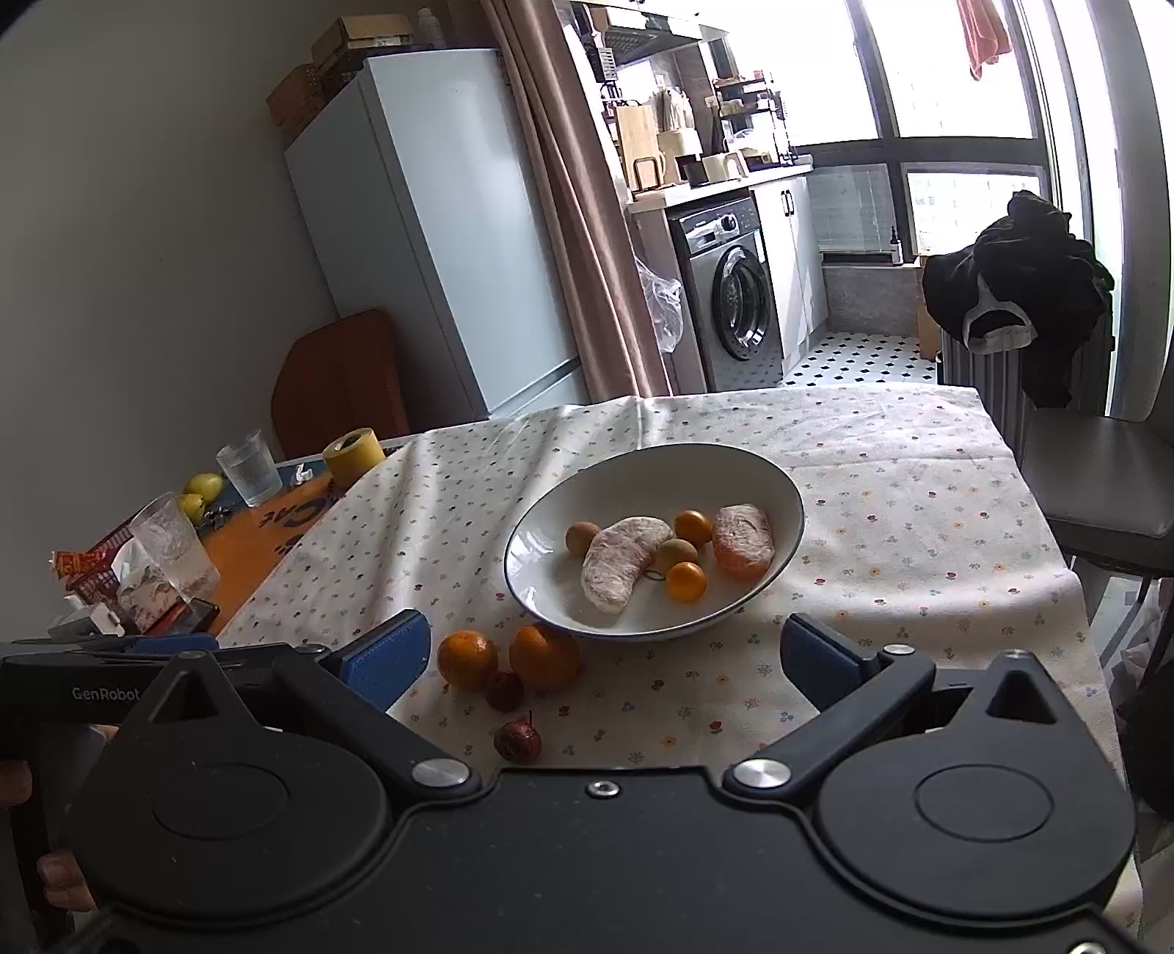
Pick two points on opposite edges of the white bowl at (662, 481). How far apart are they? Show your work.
Real size ≈ 20.5 cm
Edges: (511, 592), (799, 496)
Size in the image = √((799 − 511)² + (592 − 496)²) = 304 px
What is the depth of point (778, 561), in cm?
32.3
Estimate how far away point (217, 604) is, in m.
0.51
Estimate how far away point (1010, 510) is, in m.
0.32
